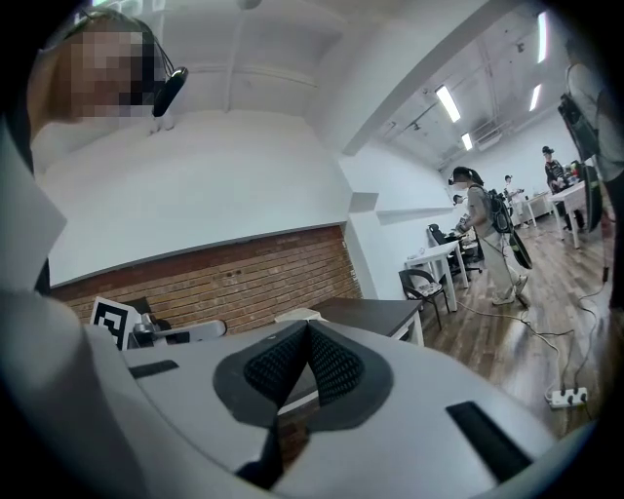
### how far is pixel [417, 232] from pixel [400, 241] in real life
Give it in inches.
28.6 inches

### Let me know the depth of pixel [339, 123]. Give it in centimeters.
132.7 centimeters

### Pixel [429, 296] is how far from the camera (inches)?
50.9 inches

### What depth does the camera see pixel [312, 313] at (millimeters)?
770 millimeters

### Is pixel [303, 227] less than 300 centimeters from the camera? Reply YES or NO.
YES

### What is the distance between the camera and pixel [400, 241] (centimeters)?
205.7 centimeters

